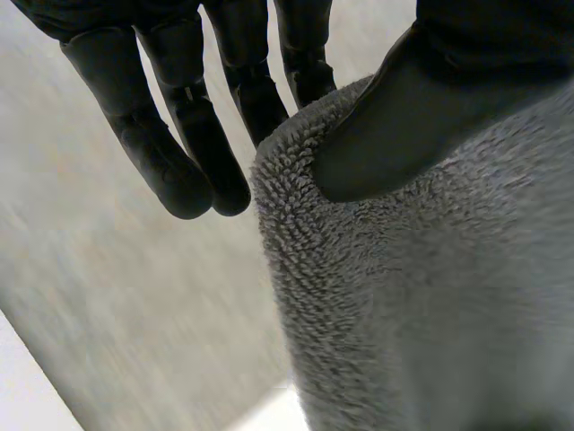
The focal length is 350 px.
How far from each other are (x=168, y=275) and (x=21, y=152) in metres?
0.363

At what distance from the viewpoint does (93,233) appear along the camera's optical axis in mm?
666

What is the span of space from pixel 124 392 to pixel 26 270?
11.37 inches

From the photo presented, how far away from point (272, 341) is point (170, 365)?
196 millimetres

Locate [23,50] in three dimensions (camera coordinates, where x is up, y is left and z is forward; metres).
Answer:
(0.329, 0.517, 0.684)

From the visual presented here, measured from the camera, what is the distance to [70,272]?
2.144 ft

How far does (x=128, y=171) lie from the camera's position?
687mm

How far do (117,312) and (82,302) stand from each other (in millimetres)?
66

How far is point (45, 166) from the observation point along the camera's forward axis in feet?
2.190

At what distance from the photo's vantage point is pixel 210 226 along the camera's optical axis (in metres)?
0.697

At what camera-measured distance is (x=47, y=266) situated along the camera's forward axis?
64.9 cm

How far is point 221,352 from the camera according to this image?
26.63 inches

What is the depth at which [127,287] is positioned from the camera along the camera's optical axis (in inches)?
26.16

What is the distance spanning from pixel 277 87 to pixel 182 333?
0.535 metres

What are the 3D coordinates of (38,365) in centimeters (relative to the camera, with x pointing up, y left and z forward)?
(-26.1, 44.5, 62.1)

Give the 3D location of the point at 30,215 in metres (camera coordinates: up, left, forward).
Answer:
(0.006, 0.482, 0.655)

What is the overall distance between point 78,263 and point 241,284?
0.308 meters

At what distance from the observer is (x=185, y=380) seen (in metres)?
0.662
